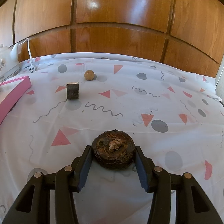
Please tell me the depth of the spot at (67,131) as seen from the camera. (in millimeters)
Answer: Roughly 136 mm.
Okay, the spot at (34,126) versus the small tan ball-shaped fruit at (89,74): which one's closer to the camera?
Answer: The spot at (34,126).
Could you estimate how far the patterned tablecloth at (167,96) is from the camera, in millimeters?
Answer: Roughly 228 mm.
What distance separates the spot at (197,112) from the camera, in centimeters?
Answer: Roughly 20.1 cm.
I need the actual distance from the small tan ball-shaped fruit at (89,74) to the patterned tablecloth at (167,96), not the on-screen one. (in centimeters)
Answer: Roughly 19.3 cm.
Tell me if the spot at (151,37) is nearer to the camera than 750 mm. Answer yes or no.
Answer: Yes.
